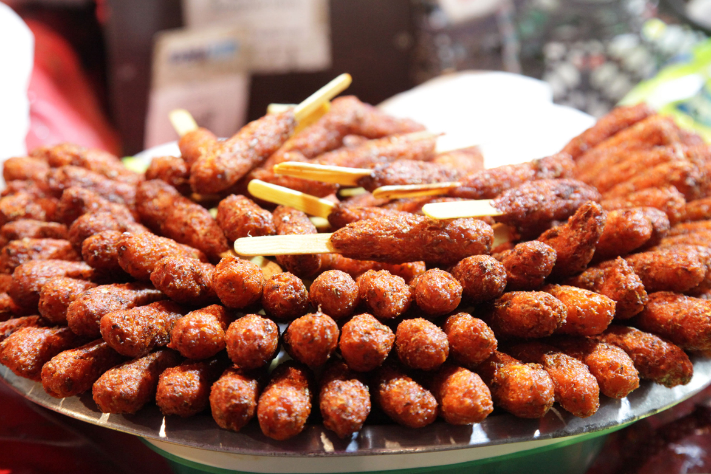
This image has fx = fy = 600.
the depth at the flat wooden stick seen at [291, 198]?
361 mm

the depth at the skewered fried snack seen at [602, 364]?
301 mm

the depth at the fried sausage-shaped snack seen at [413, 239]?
323 mm

